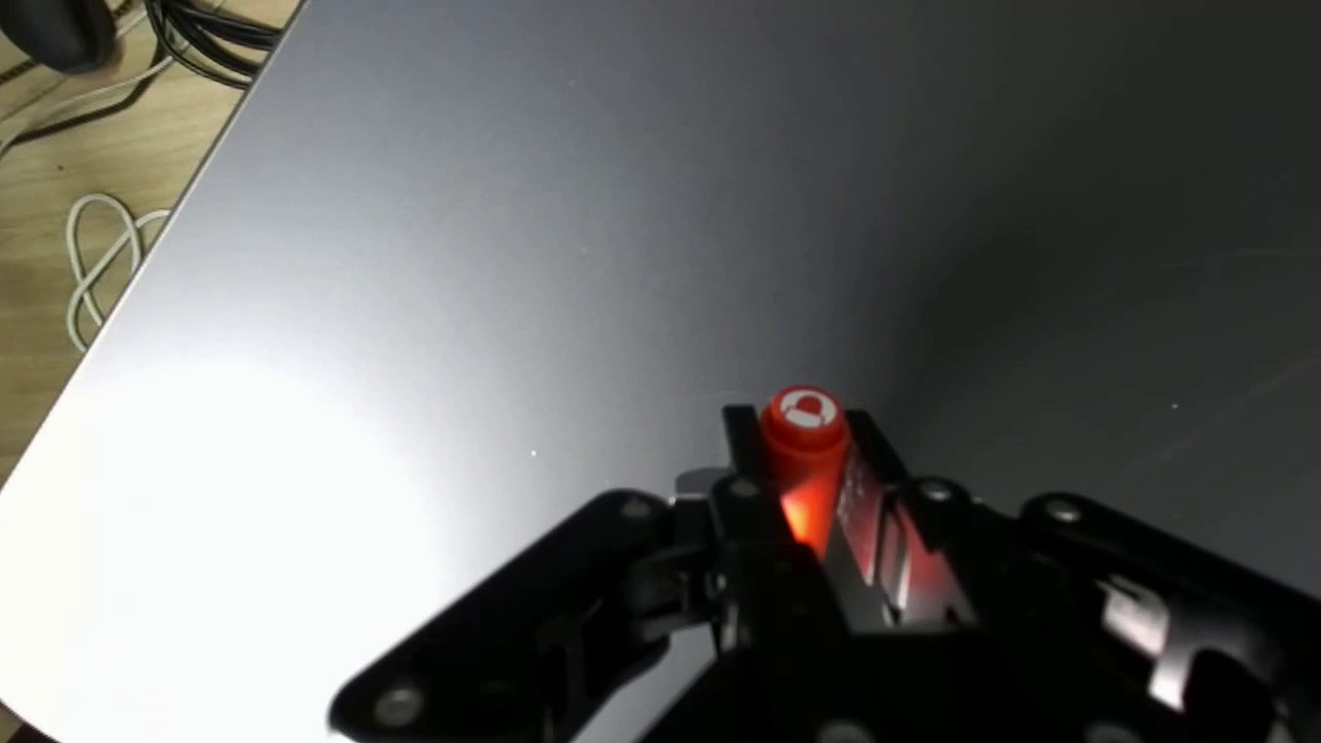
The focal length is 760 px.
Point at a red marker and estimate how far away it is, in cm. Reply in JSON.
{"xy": [805, 426], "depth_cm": 15.5}
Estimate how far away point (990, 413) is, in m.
0.208
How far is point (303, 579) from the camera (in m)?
0.240
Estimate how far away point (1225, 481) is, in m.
0.211
